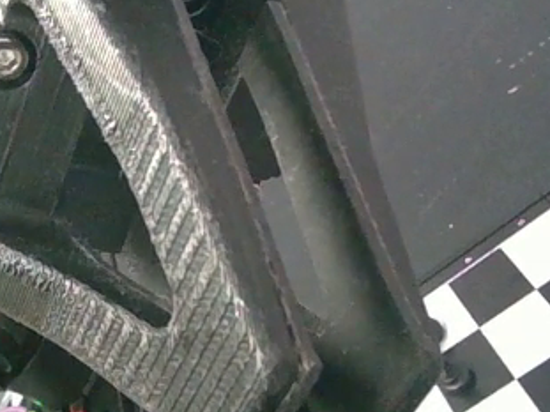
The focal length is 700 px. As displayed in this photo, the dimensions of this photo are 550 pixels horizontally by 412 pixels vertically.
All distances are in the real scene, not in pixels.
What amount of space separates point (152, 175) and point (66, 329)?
0.027m

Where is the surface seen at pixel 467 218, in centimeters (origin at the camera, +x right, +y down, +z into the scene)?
(10.6, 0.7, 39.7)

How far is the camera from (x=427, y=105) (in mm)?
469

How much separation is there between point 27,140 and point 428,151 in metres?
0.367

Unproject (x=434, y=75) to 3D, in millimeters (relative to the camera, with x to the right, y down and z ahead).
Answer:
(107, -89, 480)

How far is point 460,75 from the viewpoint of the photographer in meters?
0.465

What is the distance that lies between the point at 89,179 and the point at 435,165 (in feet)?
1.127

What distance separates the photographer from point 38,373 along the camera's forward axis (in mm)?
454

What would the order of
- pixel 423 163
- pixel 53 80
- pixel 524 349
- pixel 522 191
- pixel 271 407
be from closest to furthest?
pixel 271 407, pixel 53 80, pixel 524 349, pixel 522 191, pixel 423 163

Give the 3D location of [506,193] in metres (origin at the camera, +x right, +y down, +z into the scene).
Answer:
(0.126, -0.007, 0.392)

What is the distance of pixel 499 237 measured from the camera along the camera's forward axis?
0.362 m

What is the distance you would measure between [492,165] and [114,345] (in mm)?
355

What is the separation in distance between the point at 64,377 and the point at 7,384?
40mm

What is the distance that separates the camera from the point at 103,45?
0.278ft

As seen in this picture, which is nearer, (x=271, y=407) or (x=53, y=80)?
(x=271, y=407)

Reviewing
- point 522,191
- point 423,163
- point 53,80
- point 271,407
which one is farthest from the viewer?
point 423,163

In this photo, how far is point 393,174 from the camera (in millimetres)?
450

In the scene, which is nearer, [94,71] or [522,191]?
[94,71]

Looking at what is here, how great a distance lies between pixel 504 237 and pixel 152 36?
0.305 meters

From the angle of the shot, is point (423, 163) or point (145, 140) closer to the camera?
point (145, 140)

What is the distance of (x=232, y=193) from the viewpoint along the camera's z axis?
0.081 meters

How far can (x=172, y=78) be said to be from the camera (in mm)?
84

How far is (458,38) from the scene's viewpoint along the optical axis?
48.8 centimetres
